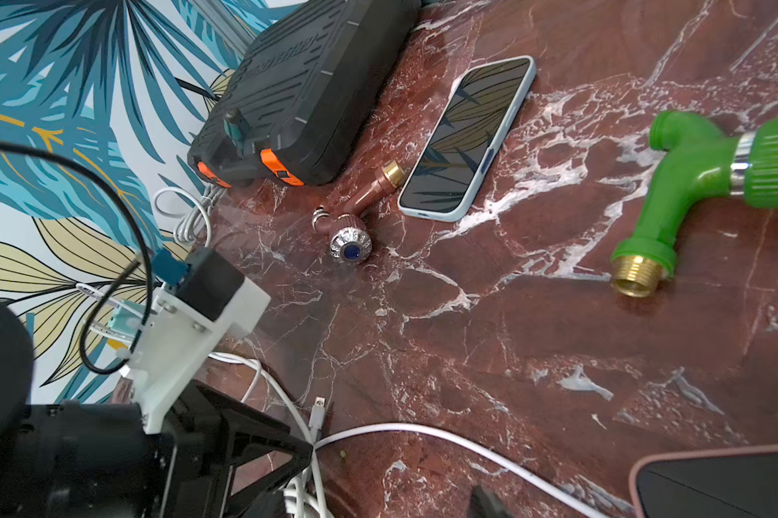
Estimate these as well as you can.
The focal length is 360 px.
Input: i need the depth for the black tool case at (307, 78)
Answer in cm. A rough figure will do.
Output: It's about 41cm away.
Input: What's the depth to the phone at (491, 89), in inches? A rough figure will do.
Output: The camera is 12in from the phone at (491, 89).
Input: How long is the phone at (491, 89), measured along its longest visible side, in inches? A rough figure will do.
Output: 6in end to end.
